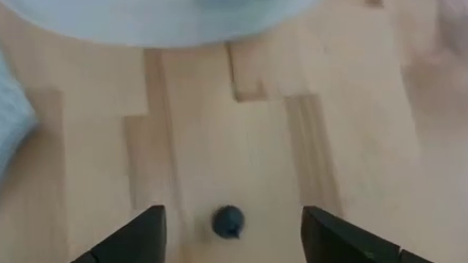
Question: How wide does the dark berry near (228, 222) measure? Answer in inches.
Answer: 0.6 in

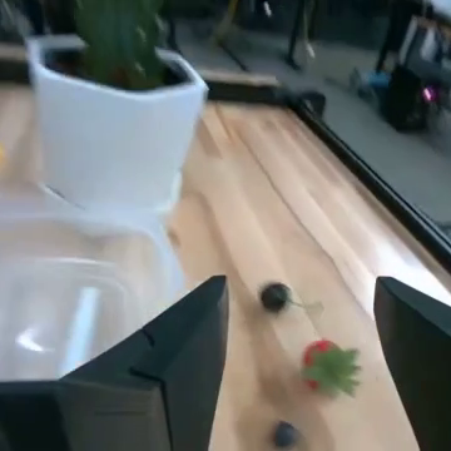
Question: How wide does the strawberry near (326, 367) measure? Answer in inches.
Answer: 1.6 in

